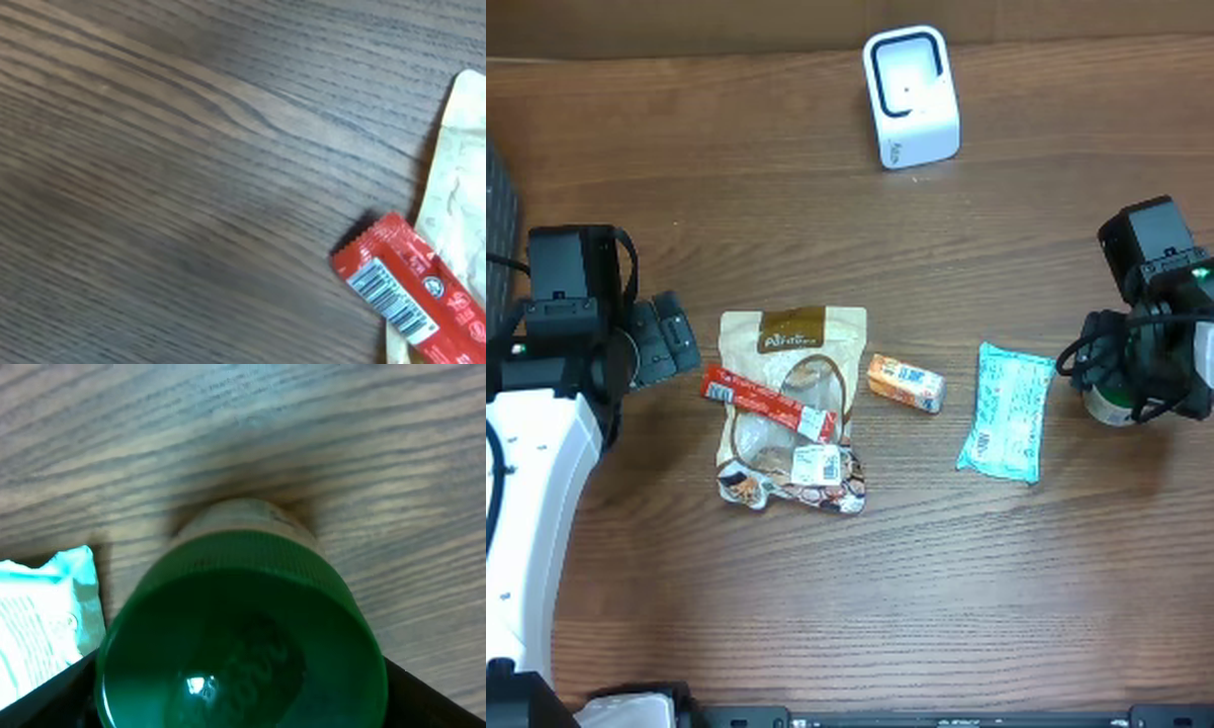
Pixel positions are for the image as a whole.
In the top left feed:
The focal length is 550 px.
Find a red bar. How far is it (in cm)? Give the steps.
Position in the image: (412, 307)
Edges: (415, 347), (469, 295)
Apparent size = sqrt((469 - 415)^2 + (347 - 295)^2) = 75 px
Physical size ≈ 2.8 cm
Depth = focal length * physical size / apparent size = 550 * 2.8 / 75 = 20.5 cm
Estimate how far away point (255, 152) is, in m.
0.22
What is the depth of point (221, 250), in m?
0.22
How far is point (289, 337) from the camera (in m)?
0.22
